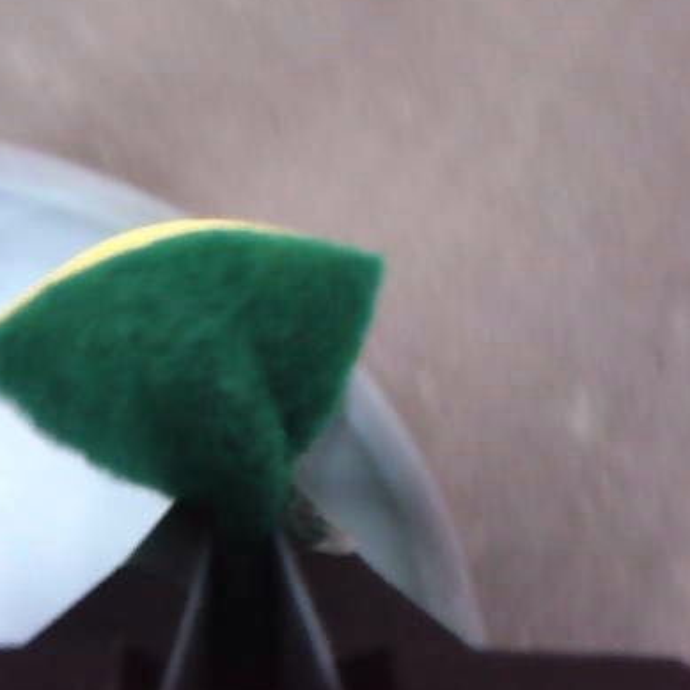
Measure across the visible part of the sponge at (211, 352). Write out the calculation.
True span ≈ 4.4 cm
Endpoints: (48, 274), (330, 409)
Span in the image = √((330 − 48)² + (409 − 274)²) = 313 px
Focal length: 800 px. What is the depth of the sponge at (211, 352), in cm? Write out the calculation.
Distance from the camera = focal length × true span / span in the image = 800 × 4.4 / 313 = 11.2 cm
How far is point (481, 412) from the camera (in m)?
0.37
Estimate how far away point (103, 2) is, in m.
0.44
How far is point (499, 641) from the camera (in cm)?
32.1
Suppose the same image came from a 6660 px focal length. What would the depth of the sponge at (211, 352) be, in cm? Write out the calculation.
Distance from the camera = focal length × true span / span in the image = 6660 × 4.4 / 313 = 93.6 cm
